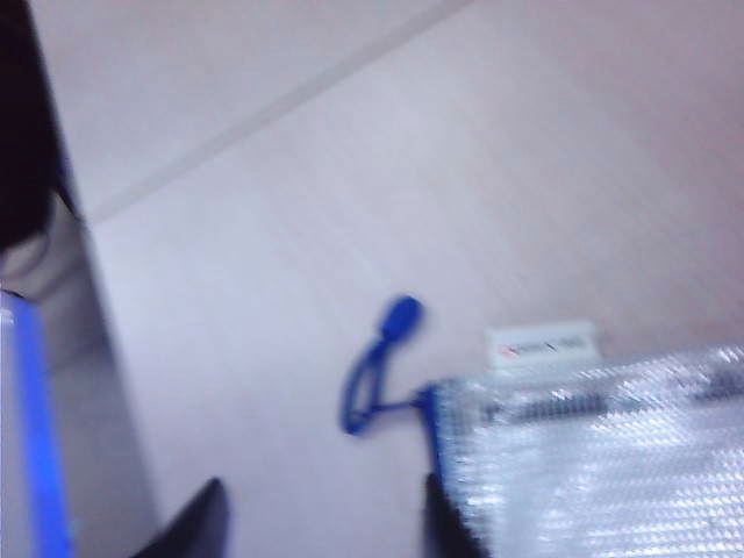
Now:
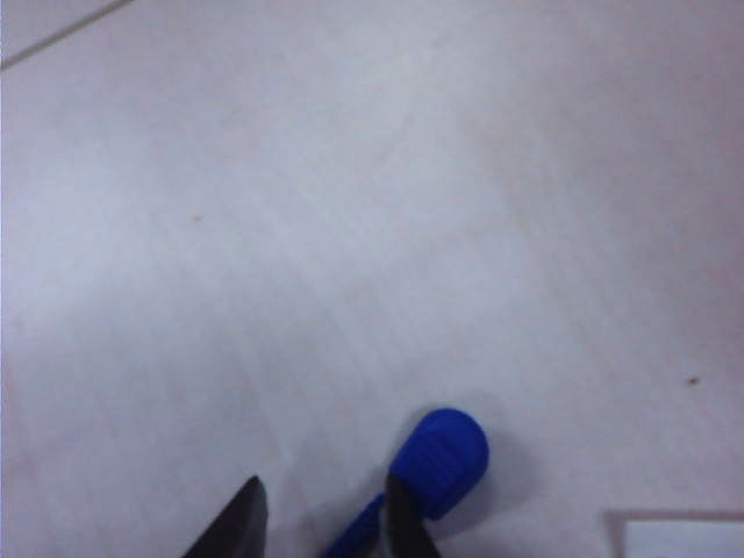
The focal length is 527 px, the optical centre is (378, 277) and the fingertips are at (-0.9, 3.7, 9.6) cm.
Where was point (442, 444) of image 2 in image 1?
[397, 311]
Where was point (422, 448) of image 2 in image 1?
[390, 314]
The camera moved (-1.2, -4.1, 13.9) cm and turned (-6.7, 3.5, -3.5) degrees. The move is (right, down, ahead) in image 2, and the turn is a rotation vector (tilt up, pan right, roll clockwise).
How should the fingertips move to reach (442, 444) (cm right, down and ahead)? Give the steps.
In image 1: (397, 311)
Lens distortion: small
Without the rotation = (397, 311) rotated by (6.7, -3.5, 3.5) degrees = (365, 249)
Parallax in y = 249 − 444 = -195 px
Pixels from centre = 249 − 277 = -28 px
Depth = (focal length × move down − pixels from centre × move ahead) ÷ parallax = (527 × (-4.1) − (-28) × 13.9) ÷ (-195) = (-2160.7 − (-389.2)) ÷ (-195) = -1771.5 ÷ (-195) = 9.1 cm
Right of the camera = (x − centre x) × depth ÷ focal length = (442 − 378) × 9.1 ÷ 527 = 1.1 cm
Down from the camera = (y − centre y) × depth ÷ focal length = (444 − 277) × 9.1 ÷ 527 = 2.9 cm
From the fingertips = (right, down, depth) − fingertips = (1.1, 2.9, 9.1) − (-0.9, 3.7, 9.6) = (2.0, -0.8, -0.5) cm
Would closing now pinch that exact spot? yes
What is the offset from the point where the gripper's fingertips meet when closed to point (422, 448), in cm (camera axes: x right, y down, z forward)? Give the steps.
In image 1: (390, 314)
Lens distortion: small
Without the rotation = (390, 314) rotated by (6.7, -3.5, 3.5) degrees = (357, 252)
Parallax in y = 252 − 448 = -196 px
Pixels from centre = 252 − 277 = -25 px
Depth = (focal length × move down − pixels from centre × move ahead) ÷ parallax = (527 × (-4.1) − (-25) × 13.9) ÷ (-196) = (-2160.7 − (-347.5)) ÷ (-196) = -1813.2 ÷ (-196) = 9.3 cm
Right of the camera = (x − centre x) × depth ÷ focal length = (422 − 378) × 9.3 ÷ 527 = 0.8 cm
Down from the camera = (y − centre y) × depth ÷ focal length = (448 − 277) × 9.3 ÷ 527 = 3.0 cm
From the fingertips = (right, down, depth) − fingertips = (0.8, 3.0, 9.3) − (-0.9, 3.7, 9.6) = (1.7, -0.7, -0.3) cm
Would closing now pinch that exact spot? yes
